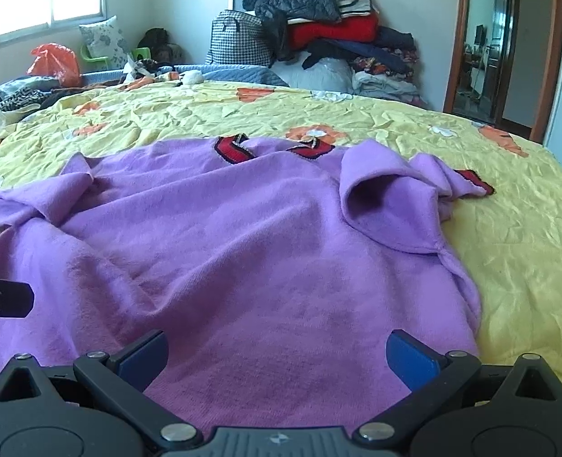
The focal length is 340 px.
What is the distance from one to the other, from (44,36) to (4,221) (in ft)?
8.176

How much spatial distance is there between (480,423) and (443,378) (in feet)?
0.070

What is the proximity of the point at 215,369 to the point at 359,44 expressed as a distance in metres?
2.116

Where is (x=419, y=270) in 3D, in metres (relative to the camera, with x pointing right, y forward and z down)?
(0.110, 0.250, 0.032)

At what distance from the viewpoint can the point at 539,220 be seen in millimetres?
329

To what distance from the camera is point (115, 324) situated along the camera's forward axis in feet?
0.597

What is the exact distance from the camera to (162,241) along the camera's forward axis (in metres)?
0.278

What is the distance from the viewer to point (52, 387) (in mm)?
60

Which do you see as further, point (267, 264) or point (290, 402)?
point (267, 264)

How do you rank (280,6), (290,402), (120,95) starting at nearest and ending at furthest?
(290,402)
(120,95)
(280,6)

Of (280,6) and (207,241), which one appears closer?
(207,241)

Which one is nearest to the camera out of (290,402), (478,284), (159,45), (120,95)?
(290,402)

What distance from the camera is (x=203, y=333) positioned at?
201mm

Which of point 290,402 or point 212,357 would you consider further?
point 212,357

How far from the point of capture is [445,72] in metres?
2.046

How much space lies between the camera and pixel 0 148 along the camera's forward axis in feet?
1.671

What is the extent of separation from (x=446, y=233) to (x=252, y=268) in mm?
189

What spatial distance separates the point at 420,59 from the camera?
207.0cm

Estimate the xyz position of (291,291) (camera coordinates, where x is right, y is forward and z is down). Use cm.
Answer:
(0.8, 23.3, 4.4)

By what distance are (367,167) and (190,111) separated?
453mm

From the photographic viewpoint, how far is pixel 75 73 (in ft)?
4.408

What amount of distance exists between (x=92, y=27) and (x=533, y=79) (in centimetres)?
438.0

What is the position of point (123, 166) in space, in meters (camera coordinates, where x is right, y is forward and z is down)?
(-0.206, 0.406, -0.084)
